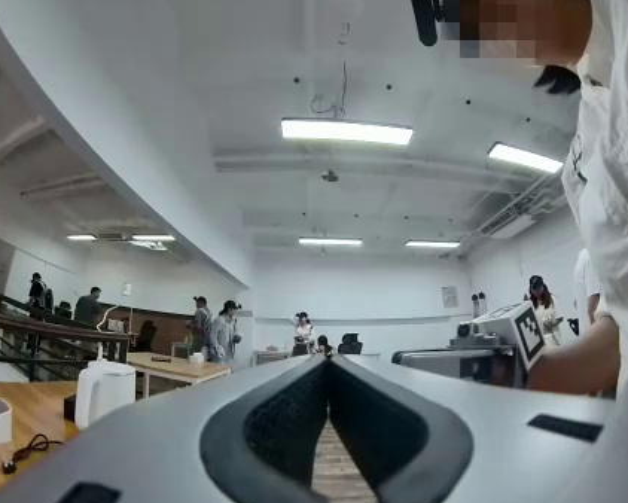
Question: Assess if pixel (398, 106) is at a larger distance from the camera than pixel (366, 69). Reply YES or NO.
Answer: YES

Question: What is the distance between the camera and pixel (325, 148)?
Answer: ~3.11 m

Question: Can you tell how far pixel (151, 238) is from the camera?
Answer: ~4.28 m

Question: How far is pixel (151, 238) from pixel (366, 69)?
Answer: ~5.00 m

